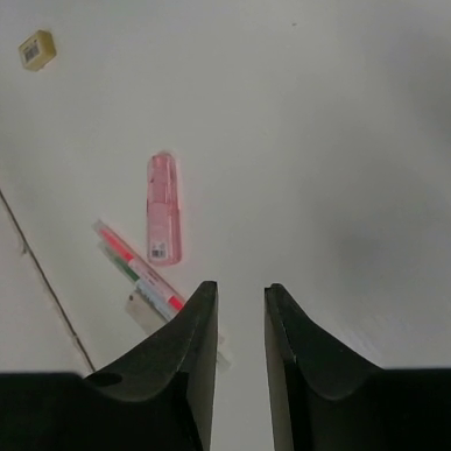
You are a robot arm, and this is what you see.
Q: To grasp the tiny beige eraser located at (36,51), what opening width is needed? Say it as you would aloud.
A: Four centimetres.
